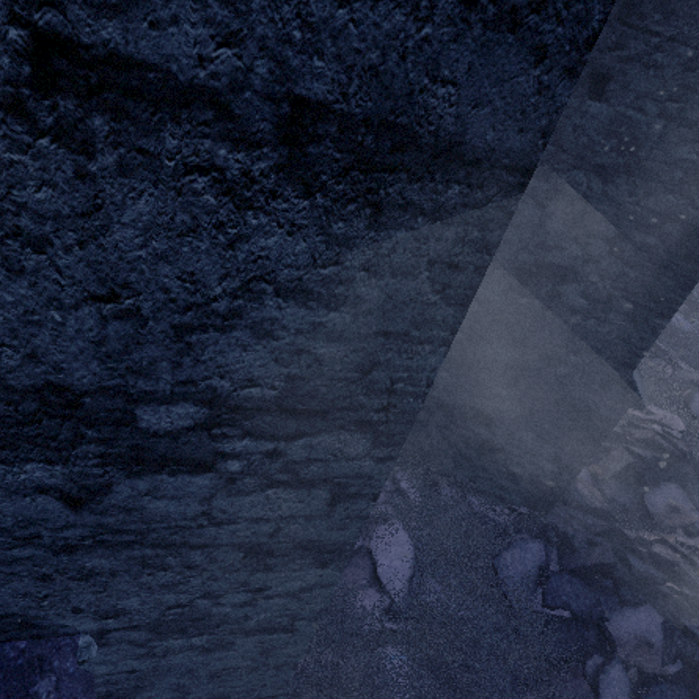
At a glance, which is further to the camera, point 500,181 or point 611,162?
point 611,162

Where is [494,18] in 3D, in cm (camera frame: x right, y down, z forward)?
(32, -75, 116)

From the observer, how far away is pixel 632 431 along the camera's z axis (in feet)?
24.1

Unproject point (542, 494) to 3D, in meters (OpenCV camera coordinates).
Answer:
(2.08, 1.57, 5.55)

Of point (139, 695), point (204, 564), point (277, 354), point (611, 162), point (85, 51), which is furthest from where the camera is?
point (611, 162)

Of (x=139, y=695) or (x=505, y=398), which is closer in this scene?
(x=139, y=695)

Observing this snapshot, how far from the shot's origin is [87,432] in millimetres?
1592

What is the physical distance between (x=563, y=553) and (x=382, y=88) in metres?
5.51

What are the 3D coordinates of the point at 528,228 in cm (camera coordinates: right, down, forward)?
(153, -104, 444)

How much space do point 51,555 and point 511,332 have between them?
4.13 meters

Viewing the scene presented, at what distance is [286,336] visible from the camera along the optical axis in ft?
5.11

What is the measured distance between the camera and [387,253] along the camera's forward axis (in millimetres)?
1466

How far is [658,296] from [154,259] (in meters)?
4.29

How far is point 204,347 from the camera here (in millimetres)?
1506

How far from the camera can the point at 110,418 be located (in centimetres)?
158

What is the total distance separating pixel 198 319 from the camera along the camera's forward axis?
4.72 feet

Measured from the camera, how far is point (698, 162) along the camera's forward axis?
12.5ft

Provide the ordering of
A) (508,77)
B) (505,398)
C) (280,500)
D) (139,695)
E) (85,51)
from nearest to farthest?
1. (85,51)
2. (508,77)
3. (280,500)
4. (139,695)
5. (505,398)

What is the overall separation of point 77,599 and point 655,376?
10.3 metres

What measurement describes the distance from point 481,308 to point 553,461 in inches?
71.8

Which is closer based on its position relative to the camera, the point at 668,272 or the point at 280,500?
the point at 280,500

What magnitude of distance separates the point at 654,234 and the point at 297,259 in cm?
378

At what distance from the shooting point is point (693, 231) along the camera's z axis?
4.01 meters
